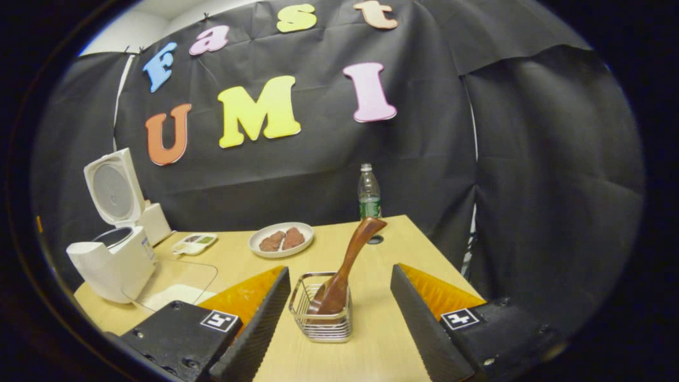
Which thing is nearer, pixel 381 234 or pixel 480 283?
pixel 381 234

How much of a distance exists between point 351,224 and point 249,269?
0.39 metres

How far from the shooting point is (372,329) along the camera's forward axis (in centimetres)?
24.4

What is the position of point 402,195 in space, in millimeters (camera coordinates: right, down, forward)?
(258, 20, 809)

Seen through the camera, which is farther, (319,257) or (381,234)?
(381,234)

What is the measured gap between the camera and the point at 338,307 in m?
0.23

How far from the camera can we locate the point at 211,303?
0.264 feet

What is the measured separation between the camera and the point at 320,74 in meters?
0.73

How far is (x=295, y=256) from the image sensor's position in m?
0.52

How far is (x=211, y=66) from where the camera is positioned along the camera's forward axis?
66.4cm

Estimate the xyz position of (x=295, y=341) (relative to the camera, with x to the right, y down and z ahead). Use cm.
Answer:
(-6.9, 27.2, 23.4)

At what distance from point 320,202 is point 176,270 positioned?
0.60 meters

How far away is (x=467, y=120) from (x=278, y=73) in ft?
2.85

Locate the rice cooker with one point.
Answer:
(111,264)

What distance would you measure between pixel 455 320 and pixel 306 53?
3.333ft

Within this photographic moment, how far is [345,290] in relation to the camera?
0.25m

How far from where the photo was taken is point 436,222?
0.84 m

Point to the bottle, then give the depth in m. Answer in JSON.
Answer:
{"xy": [368, 192], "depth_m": 0.562}
